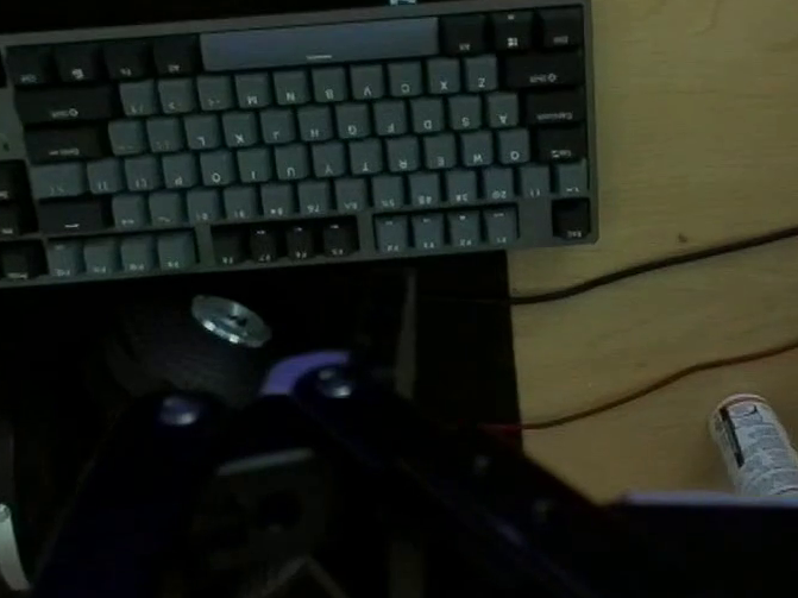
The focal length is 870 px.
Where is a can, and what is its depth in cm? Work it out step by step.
Pixel: (758, 451)
Edges: (727, 467), (788, 435)
Size in the image = sqrt((788 - 727)^2 + (467 - 435)^2) = 69 px
Physical size ≈ 3.9 cm
Depth = focal length * physical size / size in the image = 870 * 3.9 / 69 = 49.2 cm
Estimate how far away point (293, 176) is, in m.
0.449
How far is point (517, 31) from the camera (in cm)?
43.2
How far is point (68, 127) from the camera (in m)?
0.445
